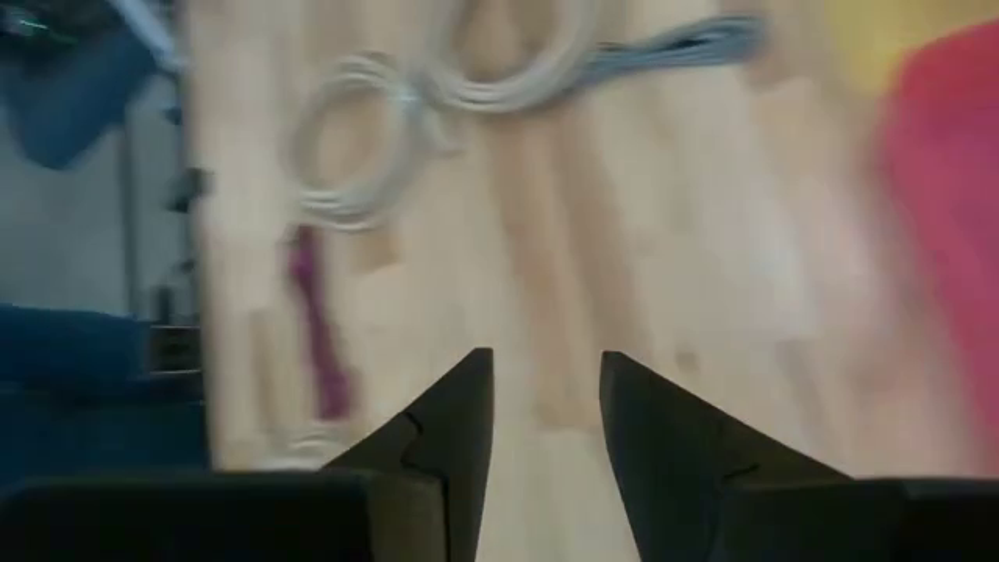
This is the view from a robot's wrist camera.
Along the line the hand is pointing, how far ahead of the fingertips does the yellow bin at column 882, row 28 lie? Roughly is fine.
22cm
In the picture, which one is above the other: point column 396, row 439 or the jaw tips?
the jaw tips
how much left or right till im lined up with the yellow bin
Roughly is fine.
20cm to the right
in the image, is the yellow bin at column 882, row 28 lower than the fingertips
no
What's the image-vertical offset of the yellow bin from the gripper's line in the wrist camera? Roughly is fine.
9cm up
